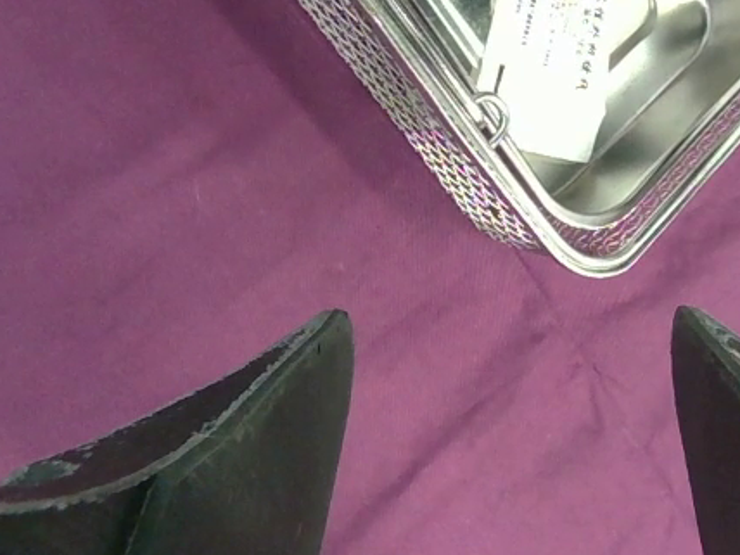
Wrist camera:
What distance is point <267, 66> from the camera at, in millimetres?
270 mm
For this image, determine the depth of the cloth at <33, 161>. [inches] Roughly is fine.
10 in
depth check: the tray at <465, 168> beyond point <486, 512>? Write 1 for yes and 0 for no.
0
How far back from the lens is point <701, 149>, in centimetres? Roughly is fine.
26 cm
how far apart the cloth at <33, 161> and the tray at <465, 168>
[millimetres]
134 mm
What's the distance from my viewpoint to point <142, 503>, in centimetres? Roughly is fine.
7 cm
